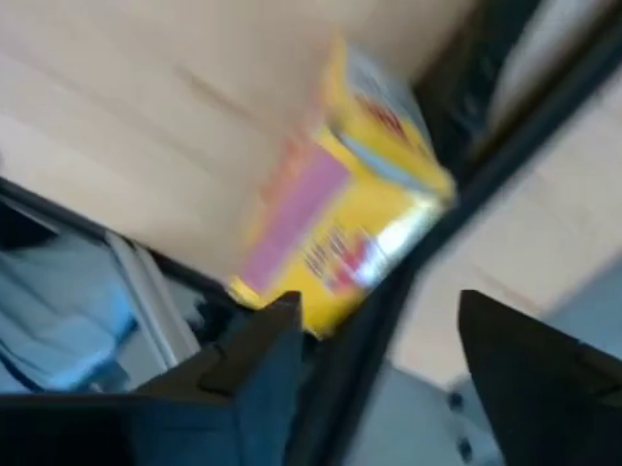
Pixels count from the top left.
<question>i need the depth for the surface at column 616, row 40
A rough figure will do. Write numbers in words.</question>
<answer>nineteen centimetres</answer>
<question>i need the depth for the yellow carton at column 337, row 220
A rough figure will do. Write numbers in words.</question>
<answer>twelve centimetres</answer>
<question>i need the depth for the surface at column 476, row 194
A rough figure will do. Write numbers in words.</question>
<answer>twenty-three centimetres</answer>
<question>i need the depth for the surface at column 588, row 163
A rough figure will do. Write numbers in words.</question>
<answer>twenty-four centimetres</answer>
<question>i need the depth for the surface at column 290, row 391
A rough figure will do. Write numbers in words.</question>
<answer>nine centimetres</answer>
